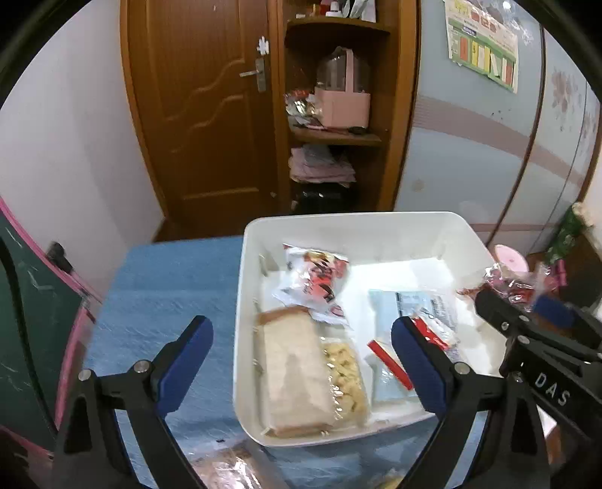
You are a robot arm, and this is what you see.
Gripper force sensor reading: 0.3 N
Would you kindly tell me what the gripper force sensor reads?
It reads 0.3 N.

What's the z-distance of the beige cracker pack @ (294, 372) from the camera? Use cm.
19.1

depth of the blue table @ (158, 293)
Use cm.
30.3

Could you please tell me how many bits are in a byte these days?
Eight bits.

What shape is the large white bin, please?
It is roughly rectangular with rounded corners.

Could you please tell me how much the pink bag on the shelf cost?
Sorry, the photo can't tell me that.

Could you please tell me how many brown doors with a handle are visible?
There is one brown door with a handle.

